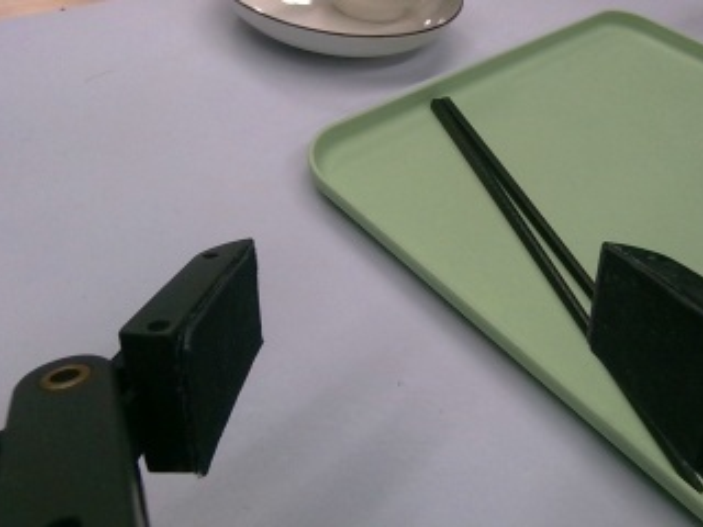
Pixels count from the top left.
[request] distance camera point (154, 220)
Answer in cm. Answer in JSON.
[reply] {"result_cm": 22.1}
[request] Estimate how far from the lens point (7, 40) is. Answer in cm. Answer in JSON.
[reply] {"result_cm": 30.6}
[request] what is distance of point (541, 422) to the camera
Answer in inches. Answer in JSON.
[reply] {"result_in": 6.9}
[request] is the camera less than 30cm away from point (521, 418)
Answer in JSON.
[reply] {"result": true}
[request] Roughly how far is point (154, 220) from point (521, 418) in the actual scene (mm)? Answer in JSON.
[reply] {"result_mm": 178}
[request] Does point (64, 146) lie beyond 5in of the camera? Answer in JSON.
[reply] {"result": true}
